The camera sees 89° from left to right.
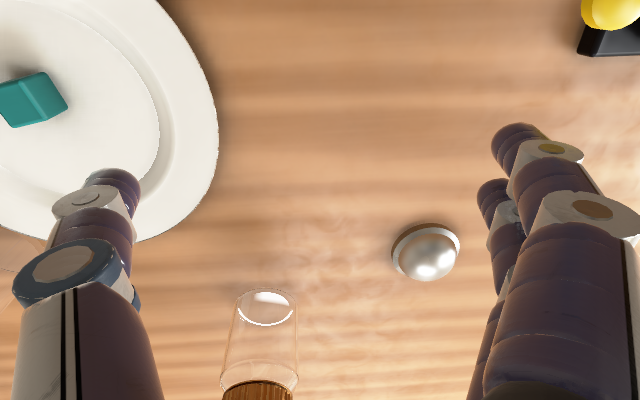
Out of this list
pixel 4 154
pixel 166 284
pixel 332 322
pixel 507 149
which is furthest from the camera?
pixel 332 322

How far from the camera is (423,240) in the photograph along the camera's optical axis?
1.145 feet

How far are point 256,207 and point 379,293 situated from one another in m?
0.196

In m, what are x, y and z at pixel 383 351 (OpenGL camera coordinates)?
(0.093, -0.223, -0.484)

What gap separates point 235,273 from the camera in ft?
1.251

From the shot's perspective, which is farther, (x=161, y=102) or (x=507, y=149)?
(x=161, y=102)

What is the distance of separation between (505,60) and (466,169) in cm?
10.1

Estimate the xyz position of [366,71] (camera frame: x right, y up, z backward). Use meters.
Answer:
(0.038, 0.105, -0.270)

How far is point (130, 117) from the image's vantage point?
0.894ft

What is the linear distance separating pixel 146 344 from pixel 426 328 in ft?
1.510

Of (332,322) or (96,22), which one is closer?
(96,22)

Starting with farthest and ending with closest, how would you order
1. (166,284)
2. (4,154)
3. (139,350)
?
(166,284), (4,154), (139,350)

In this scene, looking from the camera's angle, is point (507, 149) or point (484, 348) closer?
point (484, 348)

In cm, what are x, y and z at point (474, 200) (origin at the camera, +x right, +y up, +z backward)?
(16.3, -0.1, -34.7)

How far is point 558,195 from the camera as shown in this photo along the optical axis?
2.93 inches

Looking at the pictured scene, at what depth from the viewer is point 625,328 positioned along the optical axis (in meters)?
0.046

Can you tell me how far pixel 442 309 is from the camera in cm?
44.1

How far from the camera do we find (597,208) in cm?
6.9

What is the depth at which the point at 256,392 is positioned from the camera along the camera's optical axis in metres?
0.294

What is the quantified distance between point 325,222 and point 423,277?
0.404 ft

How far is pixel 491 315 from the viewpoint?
3.25 inches

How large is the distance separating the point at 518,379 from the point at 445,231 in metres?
0.330

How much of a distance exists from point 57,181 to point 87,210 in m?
0.266
